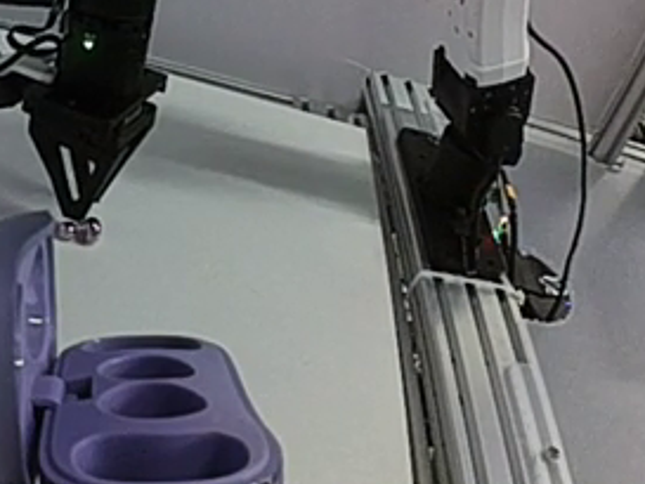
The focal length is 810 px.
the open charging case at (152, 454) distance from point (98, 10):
16.9 inches
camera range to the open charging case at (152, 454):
3.3 inches
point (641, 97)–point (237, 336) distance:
24.0 inches
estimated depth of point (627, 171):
37.7 inches
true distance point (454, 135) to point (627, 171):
15.1 inches
